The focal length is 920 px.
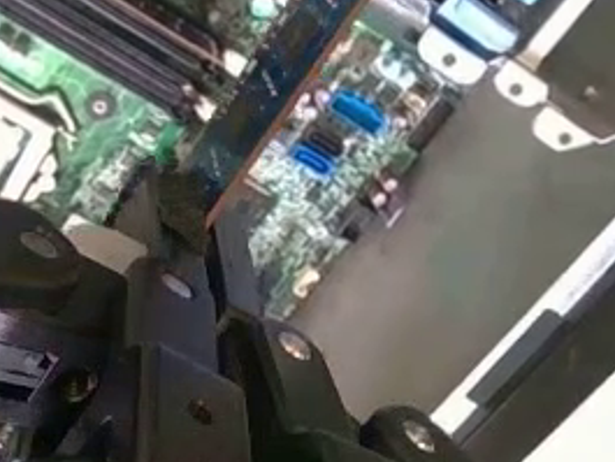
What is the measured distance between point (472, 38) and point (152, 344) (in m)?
0.139

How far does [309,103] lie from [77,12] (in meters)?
0.094

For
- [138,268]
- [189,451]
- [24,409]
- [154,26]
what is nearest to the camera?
[189,451]

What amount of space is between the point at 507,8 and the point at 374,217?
0.577ft

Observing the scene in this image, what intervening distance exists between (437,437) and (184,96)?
0.247m

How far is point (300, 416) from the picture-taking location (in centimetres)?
11.0

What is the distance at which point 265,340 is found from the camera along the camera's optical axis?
128 mm

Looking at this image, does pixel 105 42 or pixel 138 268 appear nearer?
pixel 138 268

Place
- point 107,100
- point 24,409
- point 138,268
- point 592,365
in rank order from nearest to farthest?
point 24,409, point 138,268, point 592,365, point 107,100

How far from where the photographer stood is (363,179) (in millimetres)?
386

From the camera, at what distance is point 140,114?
0.358m

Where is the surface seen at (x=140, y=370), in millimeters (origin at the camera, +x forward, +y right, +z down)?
(95, -18, 15)

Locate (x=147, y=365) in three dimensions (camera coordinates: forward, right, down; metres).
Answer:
(0.095, -0.017, 0.014)

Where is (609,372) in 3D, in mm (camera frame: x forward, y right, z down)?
(245, 75, 36)

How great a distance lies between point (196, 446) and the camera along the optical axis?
85 millimetres

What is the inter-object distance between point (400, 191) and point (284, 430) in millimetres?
282

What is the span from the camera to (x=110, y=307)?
118 mm

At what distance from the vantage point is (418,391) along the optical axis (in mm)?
306

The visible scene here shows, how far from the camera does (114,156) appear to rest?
36.3 cm

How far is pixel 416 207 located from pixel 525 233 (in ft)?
0.233

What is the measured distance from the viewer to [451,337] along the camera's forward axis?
1.006ft

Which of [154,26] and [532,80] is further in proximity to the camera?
[154,26]

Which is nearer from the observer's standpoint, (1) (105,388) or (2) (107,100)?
(1) (105,388)
